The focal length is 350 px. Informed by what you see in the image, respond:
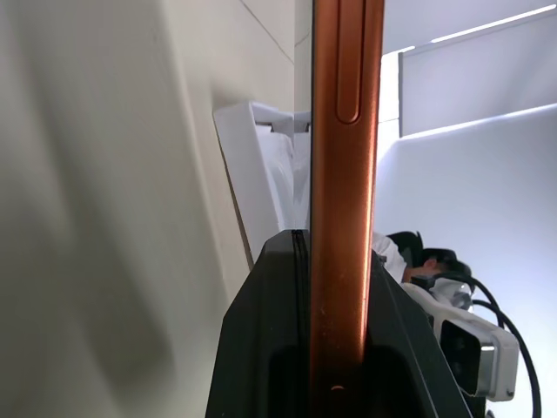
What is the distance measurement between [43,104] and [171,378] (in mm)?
91

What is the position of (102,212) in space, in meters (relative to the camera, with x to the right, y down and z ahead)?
(-0.053, 0.000, 0.102)

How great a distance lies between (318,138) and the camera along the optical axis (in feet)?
0.184

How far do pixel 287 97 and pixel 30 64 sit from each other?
0.929ft

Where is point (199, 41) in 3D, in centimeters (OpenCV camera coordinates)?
(-4.3, -9.1, 18.3)

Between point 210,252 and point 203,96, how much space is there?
81 mm

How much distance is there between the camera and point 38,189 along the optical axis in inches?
3.33

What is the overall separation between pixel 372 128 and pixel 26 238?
0.081 metres

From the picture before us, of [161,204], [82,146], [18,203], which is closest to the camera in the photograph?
[18,203]

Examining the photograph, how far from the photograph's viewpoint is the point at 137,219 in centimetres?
11.5

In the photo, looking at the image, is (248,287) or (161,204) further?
(161,204)

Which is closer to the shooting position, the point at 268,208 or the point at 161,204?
the point at 161,204

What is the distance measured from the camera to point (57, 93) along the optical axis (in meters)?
0.094

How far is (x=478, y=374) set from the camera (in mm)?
222

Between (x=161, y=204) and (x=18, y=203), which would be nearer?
(x=18, y=203)

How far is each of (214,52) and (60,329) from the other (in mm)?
169

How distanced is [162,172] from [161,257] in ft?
0.109

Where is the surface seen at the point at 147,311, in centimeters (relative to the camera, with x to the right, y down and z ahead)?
(-4.3, 3.3, 11.1)

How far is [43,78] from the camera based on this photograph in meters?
0.091

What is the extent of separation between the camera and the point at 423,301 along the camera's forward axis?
10.76 inches

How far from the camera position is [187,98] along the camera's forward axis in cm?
16.1

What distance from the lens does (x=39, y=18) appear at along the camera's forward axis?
9.3cm

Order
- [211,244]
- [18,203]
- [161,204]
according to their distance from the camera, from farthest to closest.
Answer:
[211,244] → [161,204] → [18,203]
